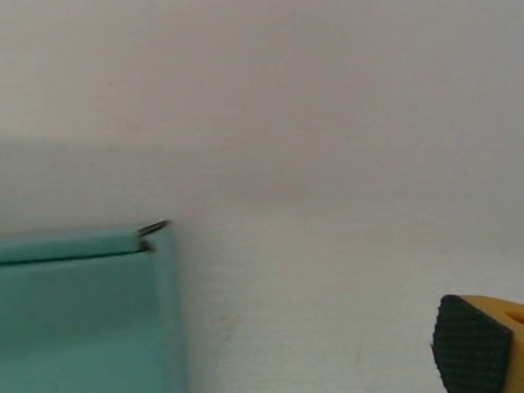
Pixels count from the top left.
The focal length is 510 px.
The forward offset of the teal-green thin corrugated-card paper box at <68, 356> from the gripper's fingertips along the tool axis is 4.0cm.
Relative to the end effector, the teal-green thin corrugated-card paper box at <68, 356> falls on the left.
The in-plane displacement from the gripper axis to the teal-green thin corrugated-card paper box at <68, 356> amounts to 4.3cm to the left and 5.5cm down.
